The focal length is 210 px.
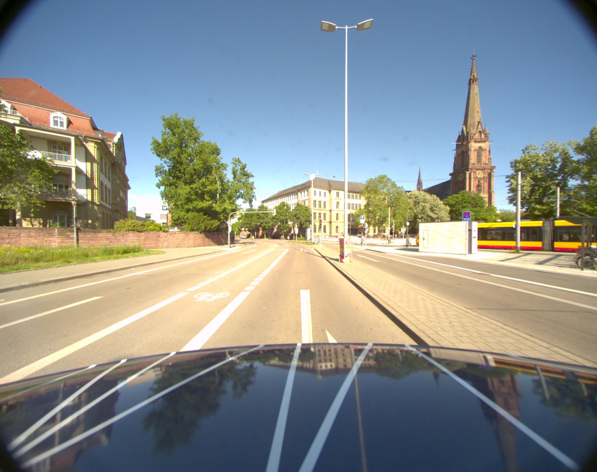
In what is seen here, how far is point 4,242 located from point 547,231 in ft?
163

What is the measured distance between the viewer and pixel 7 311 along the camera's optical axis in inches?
208

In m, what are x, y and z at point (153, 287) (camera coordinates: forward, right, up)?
(7.36, -5.15, -1.73)

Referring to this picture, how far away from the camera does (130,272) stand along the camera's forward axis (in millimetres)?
10893

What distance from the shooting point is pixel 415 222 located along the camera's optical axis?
6823 cm

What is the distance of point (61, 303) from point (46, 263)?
9186 mm

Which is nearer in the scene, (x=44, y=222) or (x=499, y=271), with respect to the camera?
(x=499, y=271)

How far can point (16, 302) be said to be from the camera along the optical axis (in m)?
5.98

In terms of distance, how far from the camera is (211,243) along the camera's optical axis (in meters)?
33.7

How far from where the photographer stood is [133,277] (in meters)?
9.45

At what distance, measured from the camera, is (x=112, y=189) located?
129 ft

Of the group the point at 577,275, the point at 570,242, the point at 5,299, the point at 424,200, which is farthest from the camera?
the point at 424,200

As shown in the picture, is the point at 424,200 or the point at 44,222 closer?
the point at 44,222

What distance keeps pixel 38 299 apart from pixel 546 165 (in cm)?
7131

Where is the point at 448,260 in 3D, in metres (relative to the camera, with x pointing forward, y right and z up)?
(14.22, 10.07, -1.50)

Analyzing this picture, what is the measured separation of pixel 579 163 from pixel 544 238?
38.1 metres

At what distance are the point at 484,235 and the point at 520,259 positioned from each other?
13744 millimetres

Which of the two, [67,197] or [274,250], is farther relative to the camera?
[67,197]

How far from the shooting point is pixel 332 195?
262ft

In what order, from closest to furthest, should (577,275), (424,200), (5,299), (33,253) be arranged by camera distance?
(5,299) → (577,275) → (33,253) → (424,200)

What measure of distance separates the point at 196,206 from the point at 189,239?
519 centimetres

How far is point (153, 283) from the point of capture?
322 inches

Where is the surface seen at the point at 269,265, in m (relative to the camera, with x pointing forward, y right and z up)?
(12.25, -1.78, -1.60)
